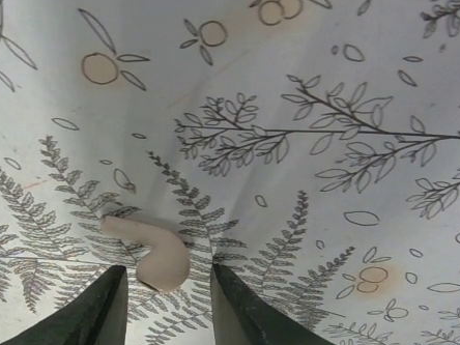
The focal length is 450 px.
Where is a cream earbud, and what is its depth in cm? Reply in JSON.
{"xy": [165, 265], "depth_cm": 14.1}
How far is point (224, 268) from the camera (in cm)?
13.6
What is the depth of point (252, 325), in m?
0.091
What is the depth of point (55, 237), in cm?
14.9
